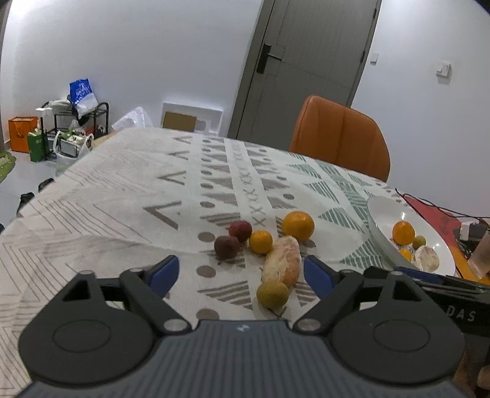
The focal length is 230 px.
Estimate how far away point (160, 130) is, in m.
0.46
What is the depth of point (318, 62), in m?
1.37
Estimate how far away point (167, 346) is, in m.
0.05
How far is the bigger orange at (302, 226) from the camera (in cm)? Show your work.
Physical size ≈ 3.7 cm
Opposite edges: (284, 218), (313, 232)
Apparent size = √((313 − 284)² + (232 − 218)²) = 32 px
Distance from the camera = focal length × physical size / apparent size = 230 × 3.7 / 32 = 26.6 cm
